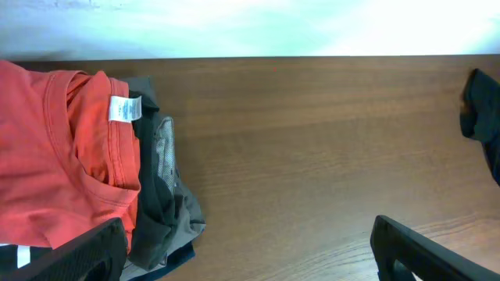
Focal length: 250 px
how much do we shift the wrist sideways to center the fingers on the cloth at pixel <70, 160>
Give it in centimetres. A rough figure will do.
20 cm to the left
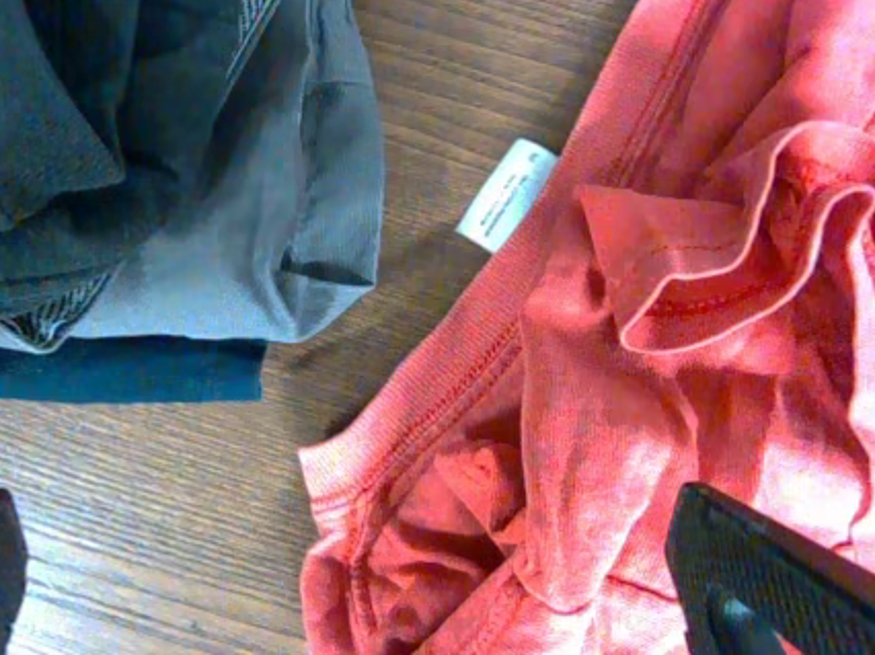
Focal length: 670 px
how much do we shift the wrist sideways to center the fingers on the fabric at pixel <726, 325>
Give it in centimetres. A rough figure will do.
8 cm to the right
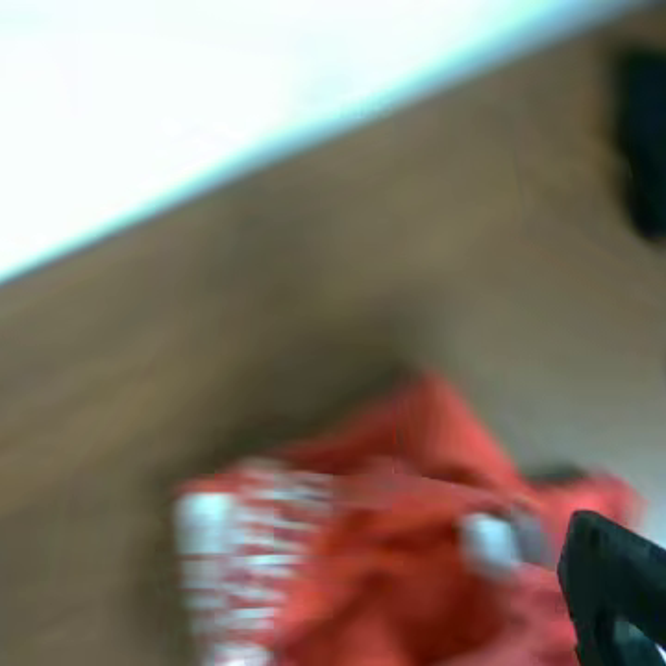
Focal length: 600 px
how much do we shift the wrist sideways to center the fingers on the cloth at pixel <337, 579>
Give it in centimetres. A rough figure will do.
4 cm to the right
